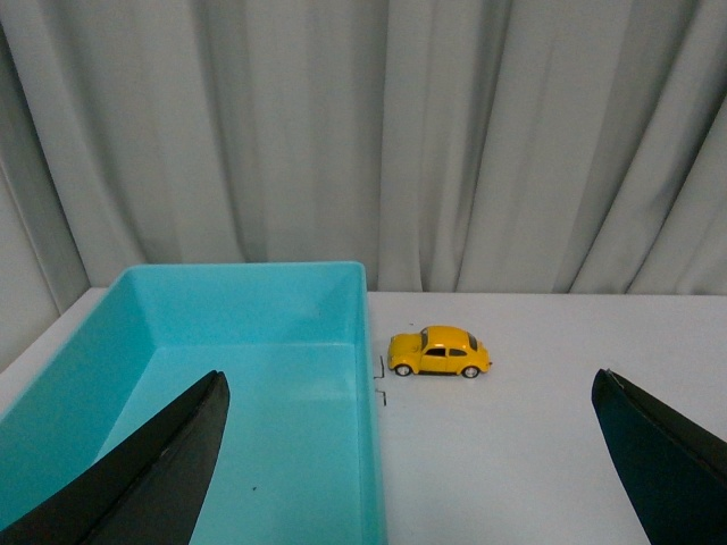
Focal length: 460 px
- L/R of the yellow beetle toy at [440, 353] w.r.t. gripper: Right
- approach-axis distance from the gripper tips to the yellow beetle toy at [440, 353]: 0.277 m
